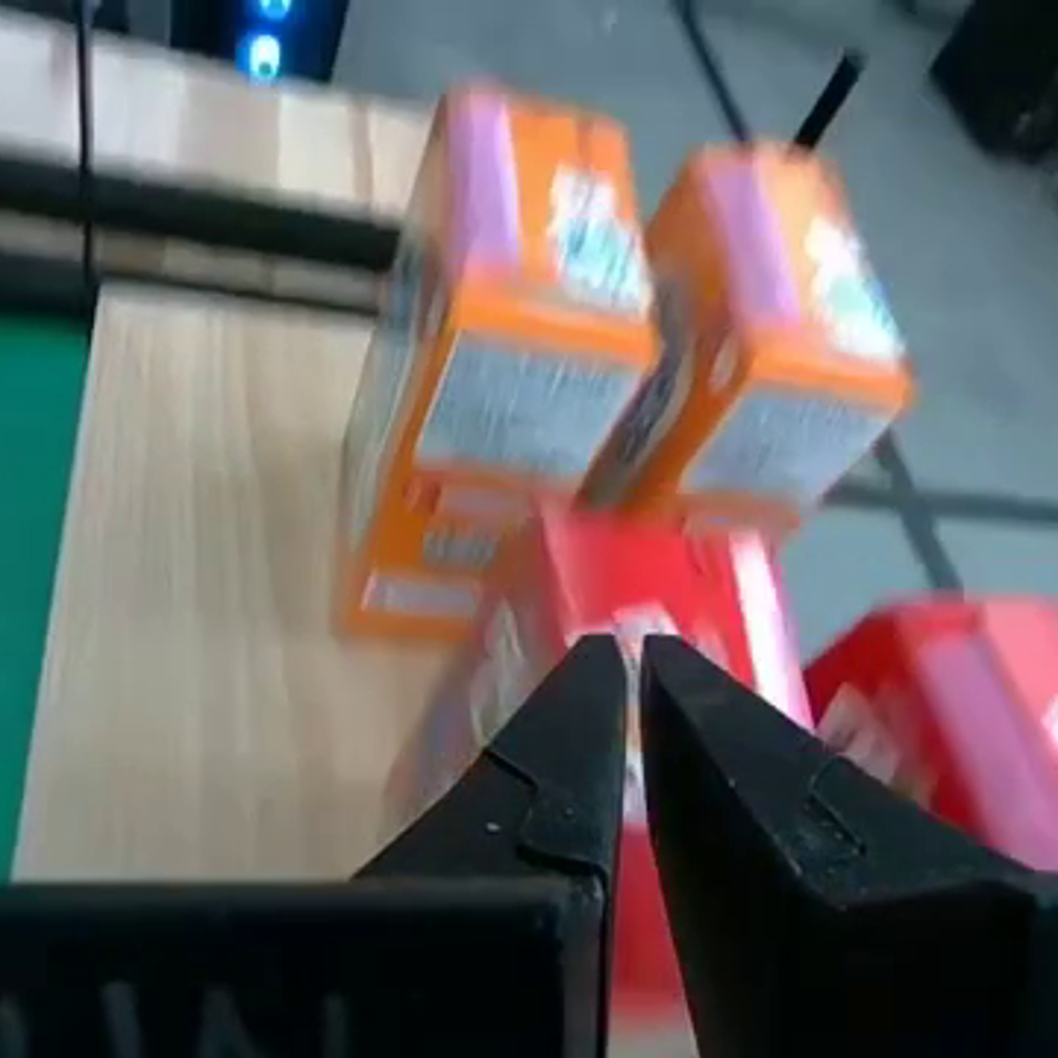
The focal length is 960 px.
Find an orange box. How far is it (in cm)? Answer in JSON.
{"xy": [777, 392], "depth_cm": 19.4}
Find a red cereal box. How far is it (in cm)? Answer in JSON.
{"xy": [959, 695], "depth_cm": 15.3}
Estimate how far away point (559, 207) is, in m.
0.186
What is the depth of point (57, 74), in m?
0.402
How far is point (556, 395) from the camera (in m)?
0.183
